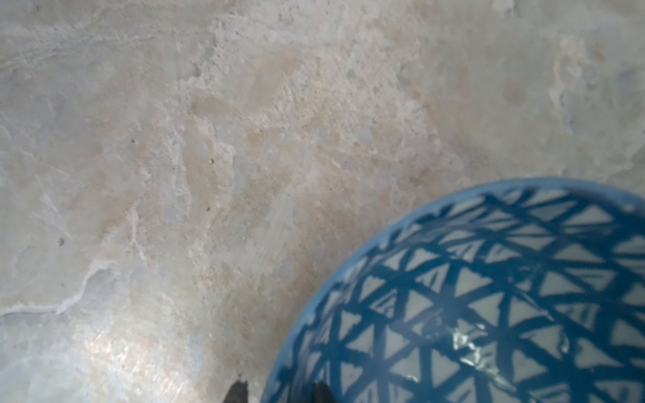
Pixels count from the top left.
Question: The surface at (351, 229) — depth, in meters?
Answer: 0.127 meters

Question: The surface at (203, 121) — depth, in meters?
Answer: 0.120 meters

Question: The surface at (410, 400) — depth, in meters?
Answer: 0.114 meters

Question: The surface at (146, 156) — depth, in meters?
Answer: 0.116 meters

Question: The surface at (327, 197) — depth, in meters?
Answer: 0.126 meters

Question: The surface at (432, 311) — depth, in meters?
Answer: 0.114 meters

